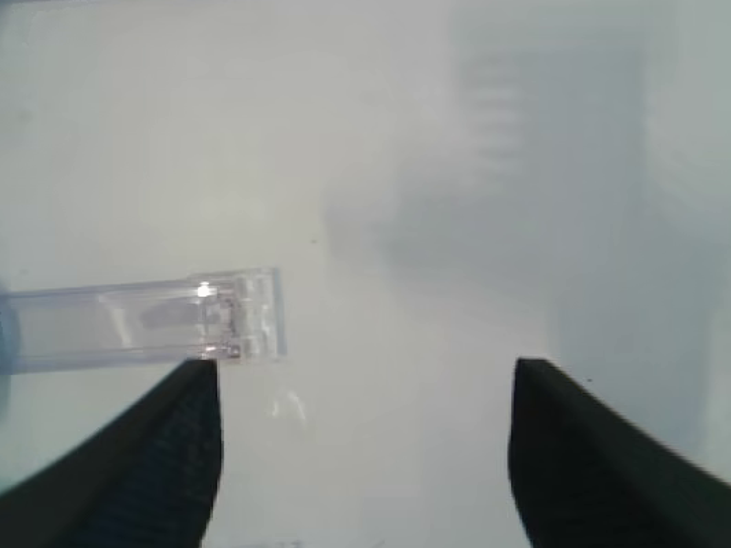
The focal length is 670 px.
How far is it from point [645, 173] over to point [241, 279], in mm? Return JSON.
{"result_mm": 171}

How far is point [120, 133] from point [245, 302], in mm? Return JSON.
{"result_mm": 84}

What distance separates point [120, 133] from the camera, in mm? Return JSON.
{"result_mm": 269}

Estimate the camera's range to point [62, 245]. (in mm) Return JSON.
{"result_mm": 278}

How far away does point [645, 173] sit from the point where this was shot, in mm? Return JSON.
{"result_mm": 272}

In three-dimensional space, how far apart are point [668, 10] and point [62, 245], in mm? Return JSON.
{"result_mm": 259}

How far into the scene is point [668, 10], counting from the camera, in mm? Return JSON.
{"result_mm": 260}

